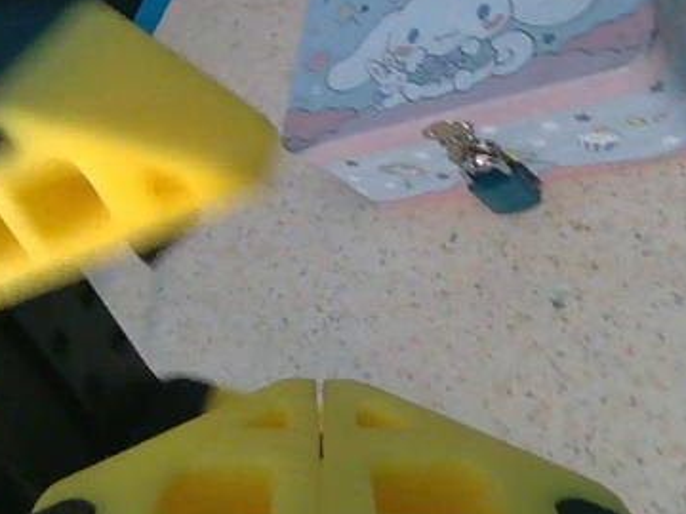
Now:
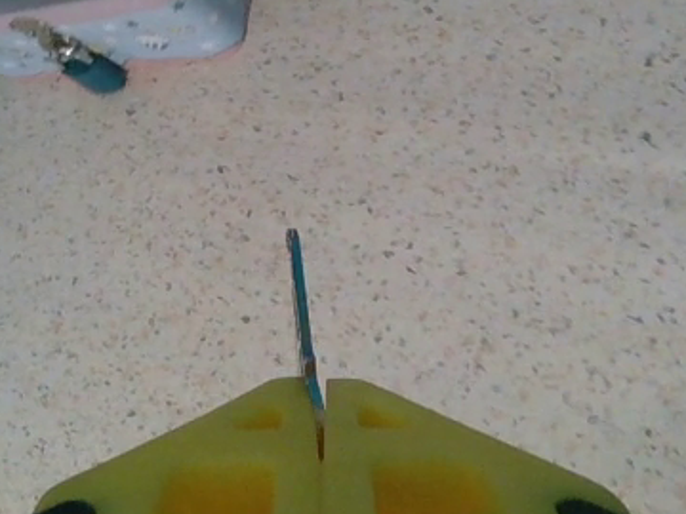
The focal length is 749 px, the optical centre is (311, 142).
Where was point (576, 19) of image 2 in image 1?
out of view
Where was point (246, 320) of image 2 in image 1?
out of view
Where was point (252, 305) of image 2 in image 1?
out of view
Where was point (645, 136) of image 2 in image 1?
out of view
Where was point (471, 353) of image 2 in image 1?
out of view
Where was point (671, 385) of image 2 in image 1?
out of view
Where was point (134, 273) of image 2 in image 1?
out of view
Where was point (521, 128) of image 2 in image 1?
out of view
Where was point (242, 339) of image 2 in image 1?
out of view
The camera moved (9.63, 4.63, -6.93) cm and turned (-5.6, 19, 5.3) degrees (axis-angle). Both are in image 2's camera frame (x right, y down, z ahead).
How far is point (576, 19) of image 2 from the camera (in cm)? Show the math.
Same point in image 1: out of view, so can't triangulate
Depth by eye ≈ 31.1 cm
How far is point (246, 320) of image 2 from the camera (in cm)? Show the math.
Same point in image 1: out of view, so can't triangulate
Depth by eye ≈ 33.1 cm
